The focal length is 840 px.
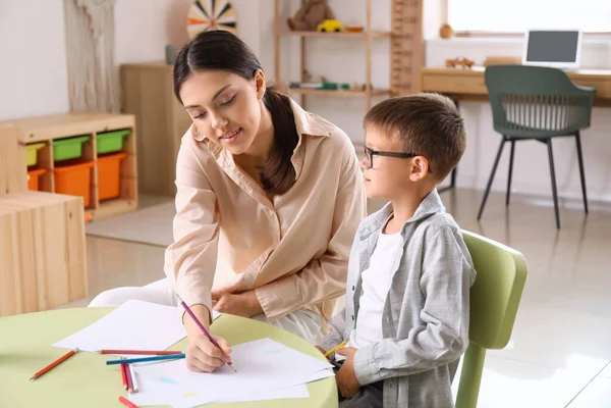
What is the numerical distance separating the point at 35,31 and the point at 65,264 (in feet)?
6.67

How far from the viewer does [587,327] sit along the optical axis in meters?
2.96

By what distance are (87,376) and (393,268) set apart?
20.8 inches

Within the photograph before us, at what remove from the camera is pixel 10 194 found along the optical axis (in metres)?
3.43

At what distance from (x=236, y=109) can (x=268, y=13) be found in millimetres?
4687

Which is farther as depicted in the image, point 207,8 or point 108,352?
point 207,8

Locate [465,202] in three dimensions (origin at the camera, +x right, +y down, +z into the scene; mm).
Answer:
(968, -9, 5098)

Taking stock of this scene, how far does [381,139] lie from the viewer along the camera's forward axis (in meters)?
1.49

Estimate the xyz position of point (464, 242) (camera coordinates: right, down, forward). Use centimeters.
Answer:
(27, 7, 145)

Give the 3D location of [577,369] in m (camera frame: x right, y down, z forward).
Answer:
(0.84, 0.51, 2.60)

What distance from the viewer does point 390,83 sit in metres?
5.87

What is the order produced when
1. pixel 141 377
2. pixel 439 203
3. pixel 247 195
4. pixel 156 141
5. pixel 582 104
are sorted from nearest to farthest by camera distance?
pixel 141 377, pixel 439 203, pixel 247 195, pixel 582 104, pixel 156 141

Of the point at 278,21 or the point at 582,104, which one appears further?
the point at 278,21

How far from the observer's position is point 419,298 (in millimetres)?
1393

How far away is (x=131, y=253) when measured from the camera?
3.95m

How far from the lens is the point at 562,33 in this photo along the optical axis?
4.93 m

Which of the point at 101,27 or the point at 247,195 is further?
the point at 101,27

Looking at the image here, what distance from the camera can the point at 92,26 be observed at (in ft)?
16.7

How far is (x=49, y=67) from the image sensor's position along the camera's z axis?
4922 mm

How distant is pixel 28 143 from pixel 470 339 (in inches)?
133

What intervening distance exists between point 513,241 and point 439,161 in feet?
9.22

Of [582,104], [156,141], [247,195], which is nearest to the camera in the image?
[247,195]

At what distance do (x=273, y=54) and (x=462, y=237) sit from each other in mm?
4900
